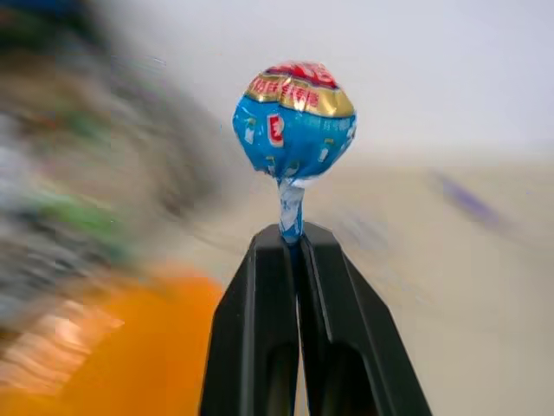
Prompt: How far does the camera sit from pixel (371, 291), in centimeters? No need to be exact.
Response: 7 centimeters.

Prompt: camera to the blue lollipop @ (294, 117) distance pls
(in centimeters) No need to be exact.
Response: 8 centimeters.

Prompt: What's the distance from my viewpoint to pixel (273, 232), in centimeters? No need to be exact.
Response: 9 centimeters.

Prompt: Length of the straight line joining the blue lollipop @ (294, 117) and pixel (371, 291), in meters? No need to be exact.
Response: 0.04 meters.

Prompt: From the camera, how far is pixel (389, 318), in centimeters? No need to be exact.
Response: 6 centimeters.

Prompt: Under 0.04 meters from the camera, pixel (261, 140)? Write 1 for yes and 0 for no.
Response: 0

